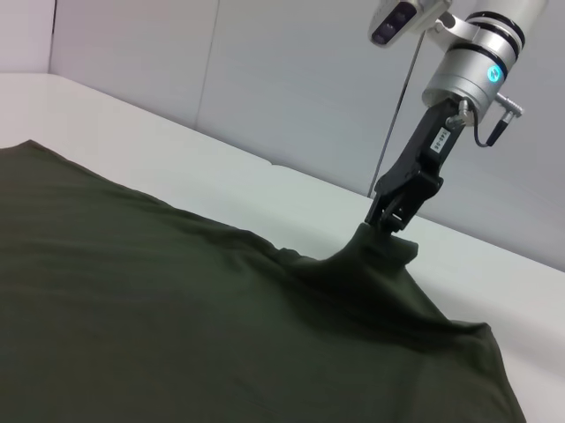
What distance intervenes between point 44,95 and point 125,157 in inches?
12.45

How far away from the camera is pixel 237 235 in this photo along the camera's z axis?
2.048 ft

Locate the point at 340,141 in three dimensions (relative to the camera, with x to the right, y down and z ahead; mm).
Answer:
(112, -130, 945)

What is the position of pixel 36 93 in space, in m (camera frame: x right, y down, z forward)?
(-0.447, -0.226, 1.011)

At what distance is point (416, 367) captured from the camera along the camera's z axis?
476 mm

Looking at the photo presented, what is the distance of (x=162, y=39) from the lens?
3.439 feet

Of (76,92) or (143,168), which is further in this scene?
(76,92)

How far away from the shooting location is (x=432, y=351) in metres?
0.505

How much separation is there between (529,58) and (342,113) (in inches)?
11.54

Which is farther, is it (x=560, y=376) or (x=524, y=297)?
(x=524, y=297)

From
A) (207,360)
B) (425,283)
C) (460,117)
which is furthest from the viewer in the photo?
(425,283)

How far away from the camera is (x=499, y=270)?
2.522 feet

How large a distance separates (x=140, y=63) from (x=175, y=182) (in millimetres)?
430

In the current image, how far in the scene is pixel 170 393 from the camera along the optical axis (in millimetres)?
378

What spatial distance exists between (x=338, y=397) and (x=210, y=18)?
78.4cm

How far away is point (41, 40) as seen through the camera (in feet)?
3.716

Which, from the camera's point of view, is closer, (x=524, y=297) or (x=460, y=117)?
(x=460, y=117)

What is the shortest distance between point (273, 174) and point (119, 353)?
1.869 ft

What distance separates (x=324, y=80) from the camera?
929 mm

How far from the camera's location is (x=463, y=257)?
0.780 meters

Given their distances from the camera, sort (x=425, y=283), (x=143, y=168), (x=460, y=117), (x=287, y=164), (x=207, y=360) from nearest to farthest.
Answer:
(x=207, y=360) < (x=460, y=117) < (x=425, y=283) < (x=143, y=168) < (x=287, y=164)

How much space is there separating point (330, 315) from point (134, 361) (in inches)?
7.91

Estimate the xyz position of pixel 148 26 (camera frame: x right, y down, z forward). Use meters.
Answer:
(-0.249, -0.367, 1.055)
